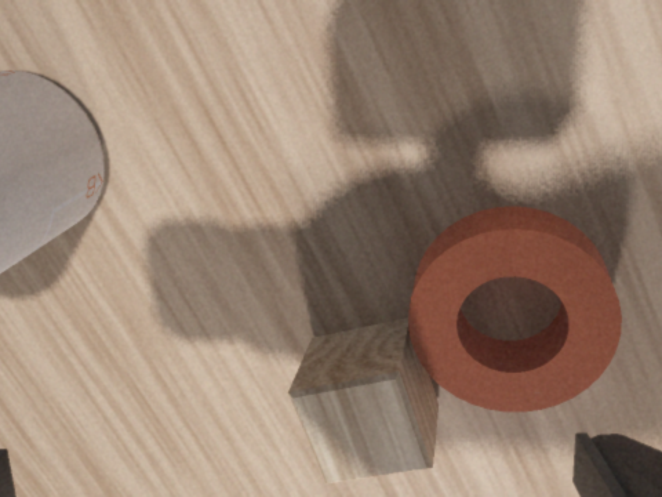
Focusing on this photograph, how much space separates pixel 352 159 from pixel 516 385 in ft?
0.278

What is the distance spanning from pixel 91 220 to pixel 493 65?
0.461ft

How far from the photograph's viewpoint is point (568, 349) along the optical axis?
197mm

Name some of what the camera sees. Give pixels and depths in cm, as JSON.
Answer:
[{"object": "cube", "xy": [366, 403], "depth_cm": 19.9}]

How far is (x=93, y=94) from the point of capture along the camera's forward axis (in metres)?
0.216

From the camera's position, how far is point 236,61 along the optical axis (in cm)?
20.3

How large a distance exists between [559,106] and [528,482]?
13.3cm

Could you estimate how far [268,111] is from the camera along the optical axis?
0.207m

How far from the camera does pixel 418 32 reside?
0.620ft

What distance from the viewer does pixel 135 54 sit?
0.682 ft

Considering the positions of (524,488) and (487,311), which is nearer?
(487,311)

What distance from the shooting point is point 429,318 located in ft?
0.661

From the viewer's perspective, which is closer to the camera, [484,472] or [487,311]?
[487,311]

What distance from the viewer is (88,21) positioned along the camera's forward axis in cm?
20.7

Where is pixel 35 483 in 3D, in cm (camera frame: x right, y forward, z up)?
(-12.4, 29.1, -9.9)

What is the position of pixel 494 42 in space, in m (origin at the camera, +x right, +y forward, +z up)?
(0.045, 0.186, 0.057)

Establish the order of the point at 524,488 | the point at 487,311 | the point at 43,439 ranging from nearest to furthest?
the point at 487,311 → the point at 524,488 → the point at 43,439

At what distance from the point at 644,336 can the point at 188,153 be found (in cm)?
15.4
